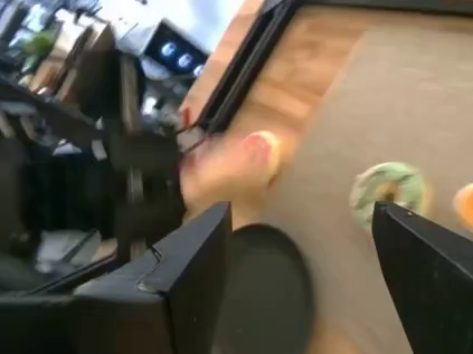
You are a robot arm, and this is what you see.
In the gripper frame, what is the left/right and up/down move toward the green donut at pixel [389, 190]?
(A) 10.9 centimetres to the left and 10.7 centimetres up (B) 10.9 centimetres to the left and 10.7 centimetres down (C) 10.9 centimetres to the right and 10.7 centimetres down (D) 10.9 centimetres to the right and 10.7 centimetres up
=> C
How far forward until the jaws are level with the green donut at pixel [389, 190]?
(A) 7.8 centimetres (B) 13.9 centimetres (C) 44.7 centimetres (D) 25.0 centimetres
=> D
